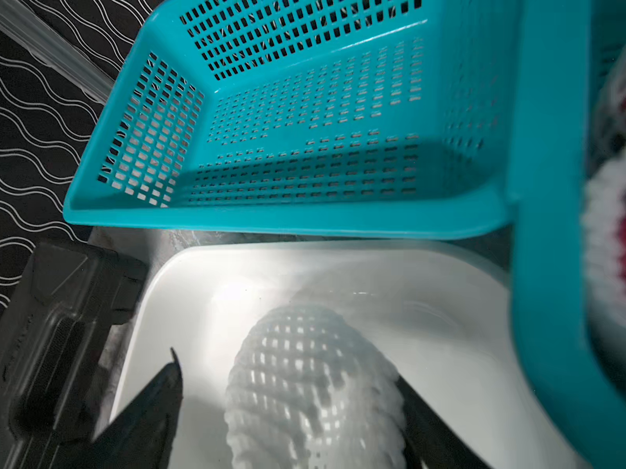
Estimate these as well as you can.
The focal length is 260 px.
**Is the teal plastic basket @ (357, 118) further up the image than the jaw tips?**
yes

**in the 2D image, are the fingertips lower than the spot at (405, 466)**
no

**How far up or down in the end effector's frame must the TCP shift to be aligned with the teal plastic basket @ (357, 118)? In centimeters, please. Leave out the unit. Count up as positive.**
6.5

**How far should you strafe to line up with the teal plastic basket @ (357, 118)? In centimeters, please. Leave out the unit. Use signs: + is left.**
-7.2

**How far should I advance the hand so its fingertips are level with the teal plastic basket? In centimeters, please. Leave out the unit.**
20.6

